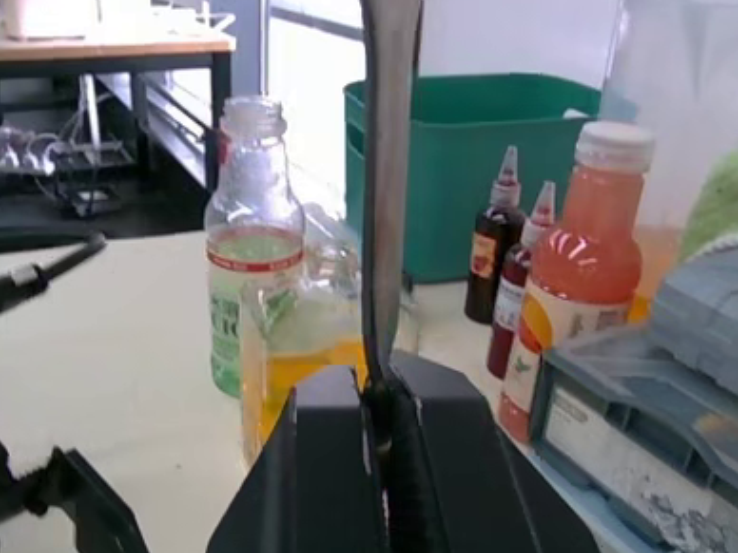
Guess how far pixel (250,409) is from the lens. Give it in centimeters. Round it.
40 cm.
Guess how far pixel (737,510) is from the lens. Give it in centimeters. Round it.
32 cm.
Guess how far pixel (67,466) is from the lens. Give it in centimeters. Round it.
25 cm.
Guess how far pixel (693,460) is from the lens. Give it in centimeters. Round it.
34 cm.
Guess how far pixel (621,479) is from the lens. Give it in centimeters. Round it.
37 cm.
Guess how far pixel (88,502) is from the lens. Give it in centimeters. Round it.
25 cm.
